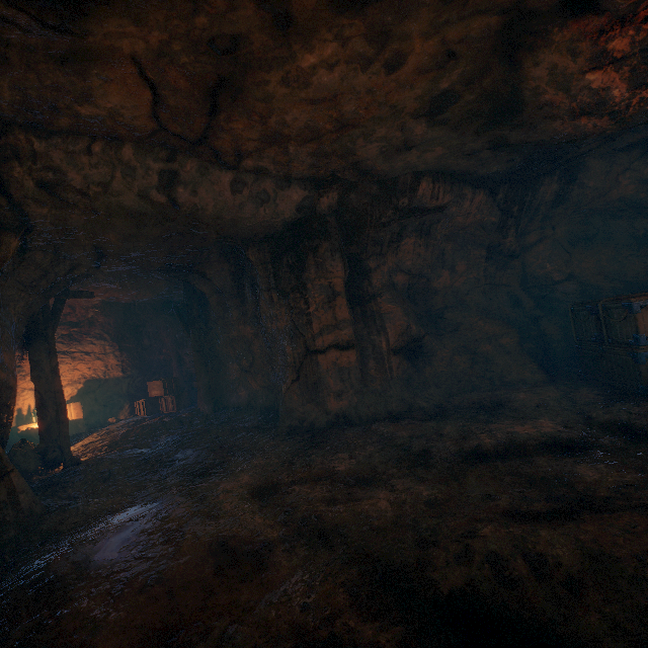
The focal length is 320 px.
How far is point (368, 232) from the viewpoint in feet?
25.5

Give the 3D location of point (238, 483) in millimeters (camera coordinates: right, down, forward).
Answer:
(-1231, 2294, 4660)

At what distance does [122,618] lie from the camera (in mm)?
2416

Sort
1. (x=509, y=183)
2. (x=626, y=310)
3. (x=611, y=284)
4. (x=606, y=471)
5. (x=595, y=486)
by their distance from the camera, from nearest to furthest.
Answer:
(x=595, y=486) < (x=606, y=471) < (x=626, y=310) < (x=509, y=183) < (x=611, y=284)

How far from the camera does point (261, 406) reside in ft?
32.2

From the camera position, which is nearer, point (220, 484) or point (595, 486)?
point (595, 486)

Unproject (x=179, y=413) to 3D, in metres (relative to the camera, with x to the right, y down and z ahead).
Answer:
(-5.15, 3.20, 11.57)

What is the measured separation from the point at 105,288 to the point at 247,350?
4.77m

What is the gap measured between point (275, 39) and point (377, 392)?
6.18m

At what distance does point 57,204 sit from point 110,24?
9.03 feet

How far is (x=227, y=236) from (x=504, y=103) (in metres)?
5.69

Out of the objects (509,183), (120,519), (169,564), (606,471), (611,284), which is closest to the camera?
(169,564)

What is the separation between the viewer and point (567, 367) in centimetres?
895

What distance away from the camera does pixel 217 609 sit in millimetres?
2441

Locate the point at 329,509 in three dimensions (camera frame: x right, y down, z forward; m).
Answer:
(0.06, 2.10, 3.66)

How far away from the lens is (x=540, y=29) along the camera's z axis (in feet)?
12.6

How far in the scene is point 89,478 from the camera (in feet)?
20.1

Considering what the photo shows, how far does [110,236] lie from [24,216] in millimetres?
1418

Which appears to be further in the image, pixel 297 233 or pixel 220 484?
pixel 297 233

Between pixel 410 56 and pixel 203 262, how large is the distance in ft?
21.1

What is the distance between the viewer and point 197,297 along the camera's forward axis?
1152 cm

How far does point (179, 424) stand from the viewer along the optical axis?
1015 cm

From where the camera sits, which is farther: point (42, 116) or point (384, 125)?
point (384, 125)
